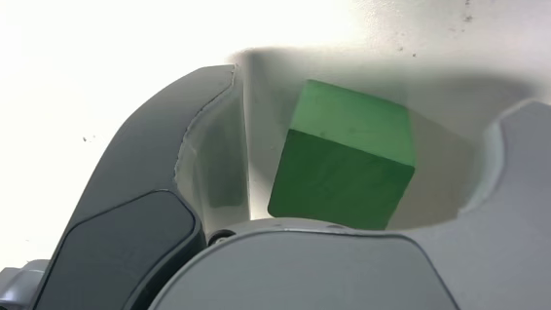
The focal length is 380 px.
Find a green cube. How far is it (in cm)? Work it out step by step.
Location: (347, 156)
Endpoints: (284, 145), (410, 180)
Size in the image = √((410 - 284)² + (180 - 145)²) = 131 px
Actual size ≈ 4.0 cm
Distance from the camera = focal length · actual size / size in the image = 380 · 4.0 / 131 = 11.6 cm
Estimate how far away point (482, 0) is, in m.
0.12
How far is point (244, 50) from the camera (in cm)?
15.7
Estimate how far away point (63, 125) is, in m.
0.21
